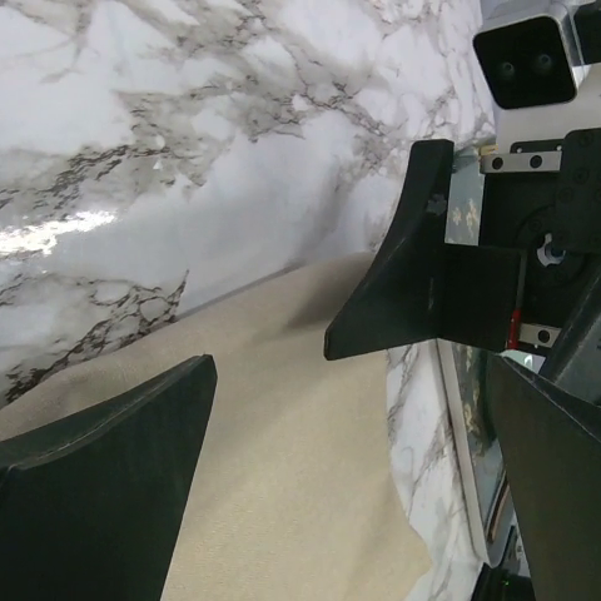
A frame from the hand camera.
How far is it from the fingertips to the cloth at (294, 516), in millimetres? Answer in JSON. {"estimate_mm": 148}
